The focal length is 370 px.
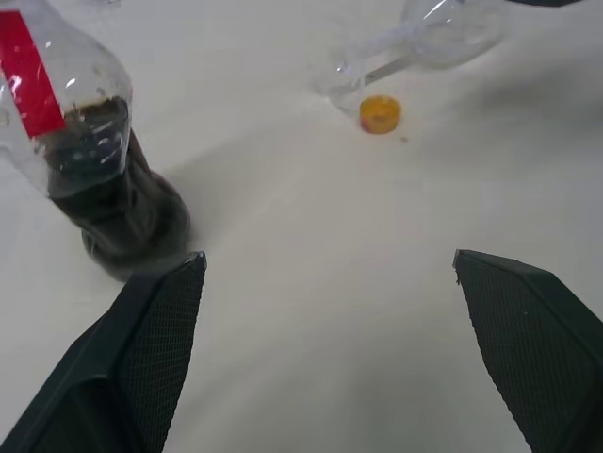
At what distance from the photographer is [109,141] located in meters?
0.137

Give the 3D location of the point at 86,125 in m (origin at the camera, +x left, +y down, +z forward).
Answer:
(0.077, -0.037, 0.131)

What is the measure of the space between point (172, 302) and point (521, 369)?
7.3 centimetres

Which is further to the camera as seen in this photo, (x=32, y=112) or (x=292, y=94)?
(x=292, y=94)

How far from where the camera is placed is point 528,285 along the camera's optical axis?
0.073 meters

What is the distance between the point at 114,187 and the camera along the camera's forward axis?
0.148 meters

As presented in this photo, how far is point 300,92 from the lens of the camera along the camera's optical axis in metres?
0.294

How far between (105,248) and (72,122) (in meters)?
0.067

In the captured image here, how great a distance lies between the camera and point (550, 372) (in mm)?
66

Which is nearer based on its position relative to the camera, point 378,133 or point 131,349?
point 131,349

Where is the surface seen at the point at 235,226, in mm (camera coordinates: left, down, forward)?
(38, -1, 214)

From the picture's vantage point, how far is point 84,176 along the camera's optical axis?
138mm

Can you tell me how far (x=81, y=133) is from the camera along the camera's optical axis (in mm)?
131

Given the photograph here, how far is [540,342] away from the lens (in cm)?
6.8

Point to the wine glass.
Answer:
(443, 27)

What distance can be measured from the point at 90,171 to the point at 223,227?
0.282ft

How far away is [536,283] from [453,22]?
352 millimetres

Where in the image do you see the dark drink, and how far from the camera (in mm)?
(107,202), 150 mm
